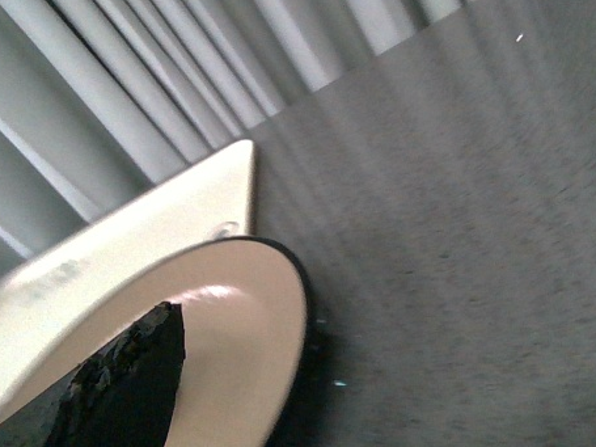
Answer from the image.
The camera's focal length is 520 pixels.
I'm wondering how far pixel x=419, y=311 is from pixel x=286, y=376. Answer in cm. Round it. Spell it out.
Eight centimetres
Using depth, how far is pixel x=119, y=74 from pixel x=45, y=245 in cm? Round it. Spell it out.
Twenty-eight centimetres
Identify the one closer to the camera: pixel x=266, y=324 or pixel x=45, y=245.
Pixel x=266, y=324
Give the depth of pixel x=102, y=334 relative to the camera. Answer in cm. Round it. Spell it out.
Thirty-seven centimetres
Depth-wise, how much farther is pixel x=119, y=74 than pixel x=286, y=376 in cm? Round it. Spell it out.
Thirty-eight centimetres
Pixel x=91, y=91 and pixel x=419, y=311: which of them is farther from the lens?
Pixel x=91, y=91
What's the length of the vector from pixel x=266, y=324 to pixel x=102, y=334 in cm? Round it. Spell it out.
Fourteen centimetres
